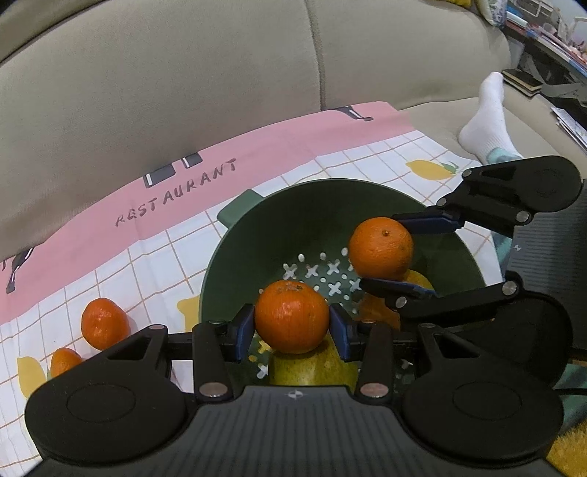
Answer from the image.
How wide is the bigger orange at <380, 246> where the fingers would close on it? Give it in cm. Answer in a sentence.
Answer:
From the image, the width of the bigger orange at <380, 246> is estimated at 4.5 cm.
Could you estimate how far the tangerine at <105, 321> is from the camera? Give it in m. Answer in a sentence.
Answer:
The z-distance from the camera to the tangerine at <105, 321> is 0.176 m.
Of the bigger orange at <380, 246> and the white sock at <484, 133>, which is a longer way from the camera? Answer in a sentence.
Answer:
Seen from the camera, of the bigger orange at <380, 246> and the white sock at <484, 133> the further one is the white sock.
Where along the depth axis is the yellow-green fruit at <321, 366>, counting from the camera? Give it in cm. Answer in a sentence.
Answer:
The estimated depth of the yellow-green fruit at <321, 366> from the camera is 15.0 cm.
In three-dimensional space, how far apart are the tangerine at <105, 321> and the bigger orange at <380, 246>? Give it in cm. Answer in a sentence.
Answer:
Going straight from the tangerine at <105, 321> to the bigger orange at <380, 246> covers 21.8 cm.
